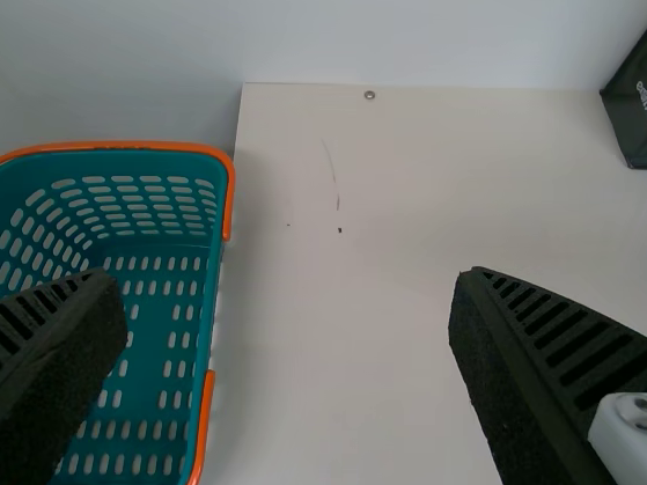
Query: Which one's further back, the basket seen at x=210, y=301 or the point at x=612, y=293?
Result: point at x=612, y=293
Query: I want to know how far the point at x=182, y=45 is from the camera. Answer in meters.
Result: 0.55
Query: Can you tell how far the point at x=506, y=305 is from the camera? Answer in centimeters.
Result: 10
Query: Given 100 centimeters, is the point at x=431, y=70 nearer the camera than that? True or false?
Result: True
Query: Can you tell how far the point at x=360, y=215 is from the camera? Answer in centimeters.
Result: 51
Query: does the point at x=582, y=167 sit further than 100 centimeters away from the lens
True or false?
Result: False
